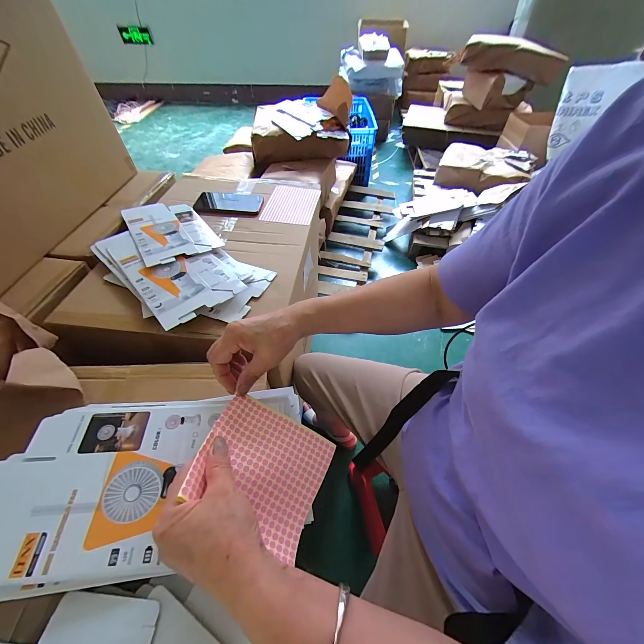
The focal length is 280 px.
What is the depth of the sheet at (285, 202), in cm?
70.1
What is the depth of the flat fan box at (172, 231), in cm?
61.7
